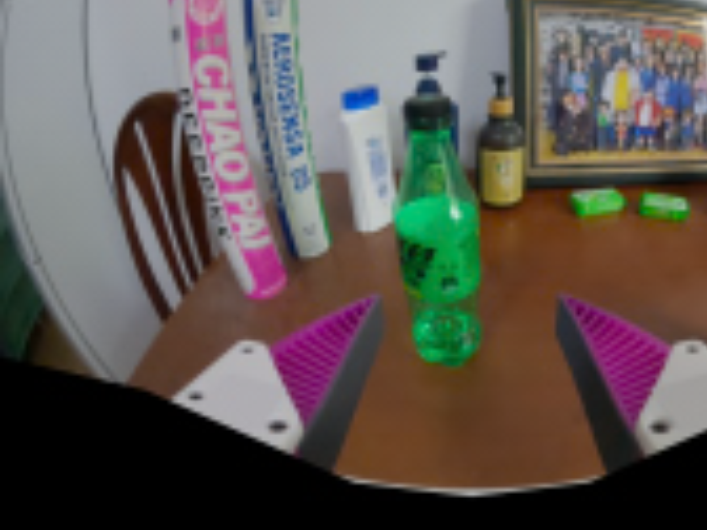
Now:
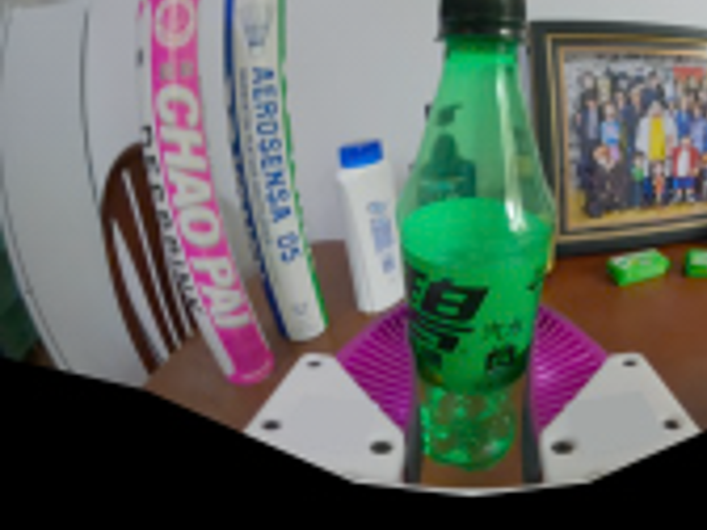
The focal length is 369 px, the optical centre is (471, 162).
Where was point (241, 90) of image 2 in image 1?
[262, 52]
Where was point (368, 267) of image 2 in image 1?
[365, 193]
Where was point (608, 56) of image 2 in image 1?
[580, 15]
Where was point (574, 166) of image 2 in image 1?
[545, 109]
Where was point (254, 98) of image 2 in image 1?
[273, 58]
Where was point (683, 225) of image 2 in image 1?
[644, 169]
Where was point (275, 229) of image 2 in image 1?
[290, 164]
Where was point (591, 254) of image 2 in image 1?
[556, 187]
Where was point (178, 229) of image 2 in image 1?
[214, 170]
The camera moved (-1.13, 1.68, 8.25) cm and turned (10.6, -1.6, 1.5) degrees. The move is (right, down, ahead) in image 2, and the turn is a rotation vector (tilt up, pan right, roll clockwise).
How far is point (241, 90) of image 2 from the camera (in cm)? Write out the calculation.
Same point in image 1: (262, 52)
Lens distortion: too large to triangulate
Estimated depth ≈ 29.3 cm
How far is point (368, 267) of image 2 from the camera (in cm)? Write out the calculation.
Same point in image 1: (365, 193)
Lens distortion: small
With the camera's turn undone = (365, 193) rotated by (-10.6, 1.6, -1.5) degrees = (374, 266)
Disparity in x = 374 - 368 = 6 px, too small to triangulate
Estimated depth ≈ 40.8 cm
